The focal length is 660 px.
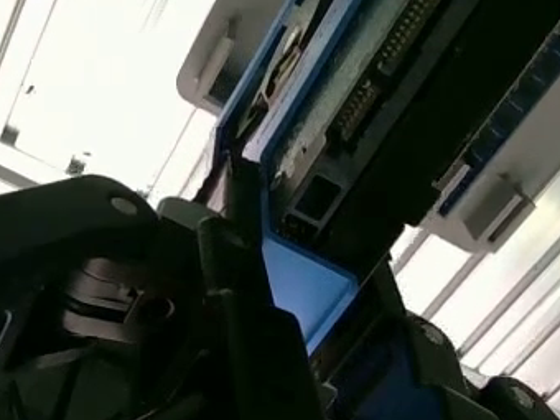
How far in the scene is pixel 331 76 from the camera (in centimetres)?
13.2

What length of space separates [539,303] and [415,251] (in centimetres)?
9.6

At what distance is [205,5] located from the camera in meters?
0.34

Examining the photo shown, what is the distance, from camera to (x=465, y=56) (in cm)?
10.8

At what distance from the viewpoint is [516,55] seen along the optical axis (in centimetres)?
10.8

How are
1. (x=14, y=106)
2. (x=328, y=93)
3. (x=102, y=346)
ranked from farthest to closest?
(x=14, y=106), (x=328, y=93), (x=102, y=346)

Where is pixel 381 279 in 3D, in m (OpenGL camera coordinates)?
(0.022, -0.015, -0.141)

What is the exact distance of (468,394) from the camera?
0.383ft

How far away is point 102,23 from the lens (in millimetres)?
342

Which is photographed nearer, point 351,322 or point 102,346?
point 102,346

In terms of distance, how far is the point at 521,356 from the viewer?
1.485 ft

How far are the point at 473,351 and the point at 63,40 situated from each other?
32.6cm

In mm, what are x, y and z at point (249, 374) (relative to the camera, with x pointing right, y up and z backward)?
(-4, -20, -80)

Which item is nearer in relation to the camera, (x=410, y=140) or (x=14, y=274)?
(x=14, y=274)

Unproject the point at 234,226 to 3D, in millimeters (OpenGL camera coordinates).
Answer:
(-8, -3, -118)

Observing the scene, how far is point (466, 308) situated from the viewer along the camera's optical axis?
43.2 cm

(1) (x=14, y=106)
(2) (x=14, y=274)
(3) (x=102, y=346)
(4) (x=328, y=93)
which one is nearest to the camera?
(2) (x=14, y=274)

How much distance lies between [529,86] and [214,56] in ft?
0.53

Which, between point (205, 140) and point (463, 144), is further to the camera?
point (205, 140)

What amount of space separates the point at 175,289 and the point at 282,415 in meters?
0.04

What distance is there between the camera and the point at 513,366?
457 millimetres

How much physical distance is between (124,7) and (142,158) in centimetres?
8.3
